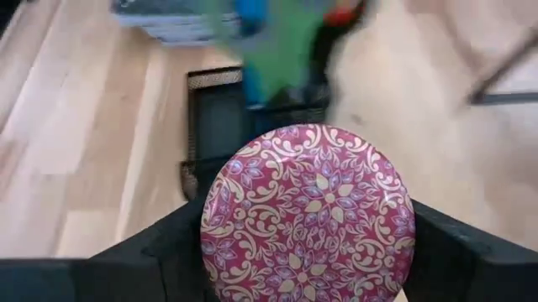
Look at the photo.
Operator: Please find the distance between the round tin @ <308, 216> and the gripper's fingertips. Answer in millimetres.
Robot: 28
